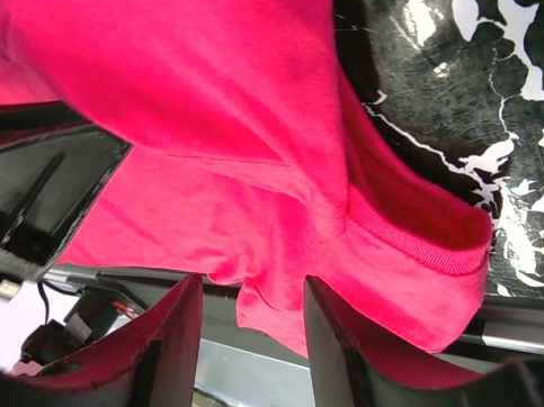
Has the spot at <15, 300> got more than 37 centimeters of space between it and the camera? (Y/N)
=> Y
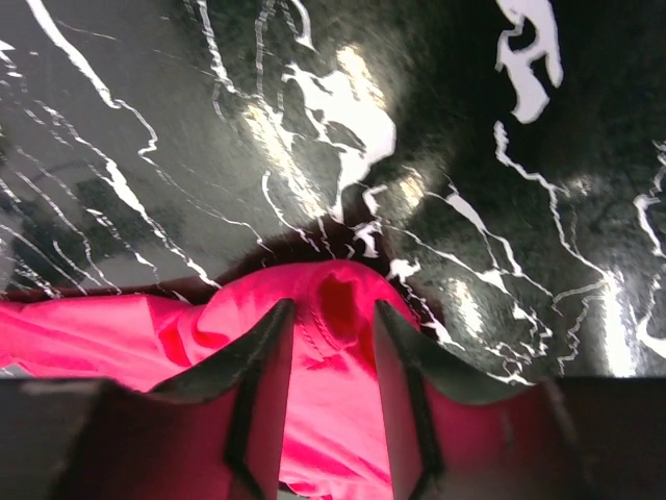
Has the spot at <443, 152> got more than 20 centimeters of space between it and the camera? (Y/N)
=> N
